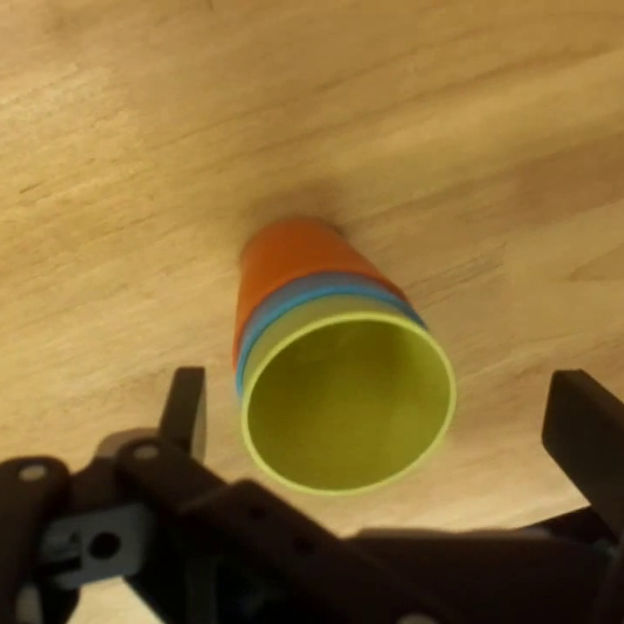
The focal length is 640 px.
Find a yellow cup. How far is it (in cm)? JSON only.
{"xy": [349, 380], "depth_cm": 27.6}
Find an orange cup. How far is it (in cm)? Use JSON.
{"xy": [295, 250], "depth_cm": 26.9}
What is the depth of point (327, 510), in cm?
42.2
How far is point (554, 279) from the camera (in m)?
0.352
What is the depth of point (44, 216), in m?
0.307
